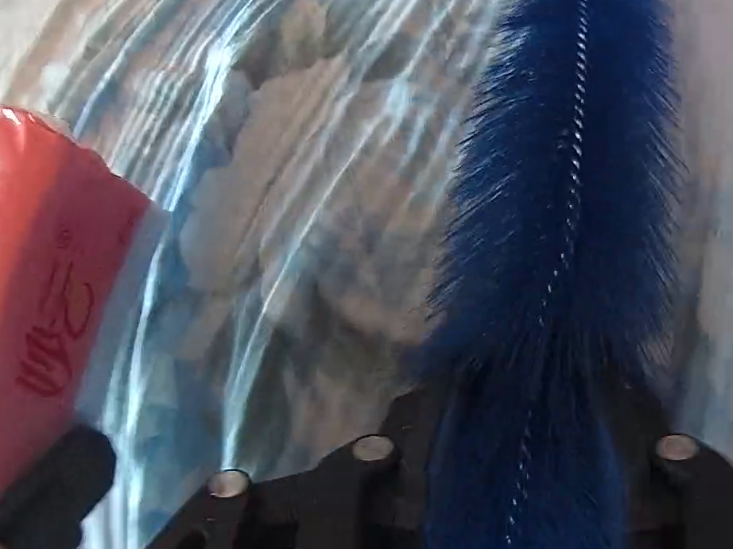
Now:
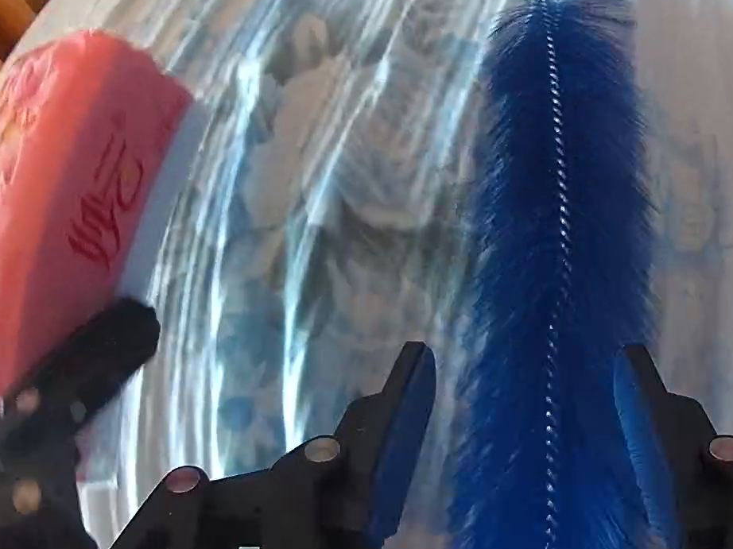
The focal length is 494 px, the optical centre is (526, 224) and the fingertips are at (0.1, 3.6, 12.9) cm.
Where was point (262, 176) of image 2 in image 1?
[210, 217]
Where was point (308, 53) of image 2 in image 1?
[296, 49]
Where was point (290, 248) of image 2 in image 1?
[237, 336]
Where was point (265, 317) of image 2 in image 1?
[198, 415]
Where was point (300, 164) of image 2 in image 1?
[262, 211]
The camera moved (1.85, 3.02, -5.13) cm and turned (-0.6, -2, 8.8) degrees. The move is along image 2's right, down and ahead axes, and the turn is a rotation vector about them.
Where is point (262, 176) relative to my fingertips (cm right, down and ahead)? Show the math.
Match in image 1: (210, 217)
Lens distortion: too large to triangulate
Depth ≈ 18.3 cm
Right of the camera ≈ -10.9 cm
Down from the camera ≈ -2.0 cm
From the fingertips = (right, down, depth) − fingertips = (-10.9, -2.0, 18.3) − (0.1, 3.6, 12.9) = (-11.0, -5.6, 5.4) cm
Between the fingers? no
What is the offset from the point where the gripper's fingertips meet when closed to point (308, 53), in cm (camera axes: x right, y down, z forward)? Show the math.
Match in image 1: (296, 49)
Lens distortion: too large to triangulate
Depth ≈ 20.9 cm
Right of the camera ≈ -10.4 cm
Down from the camera ≈ -8.2 cm
From the fingertips = (right, down, depth) − fingertips = (-10.4, -8.2, 20.9) − (0.1, 3.6, 12.9) = (-10.5, -11.8, 8.0) cm
Between the fingers? no
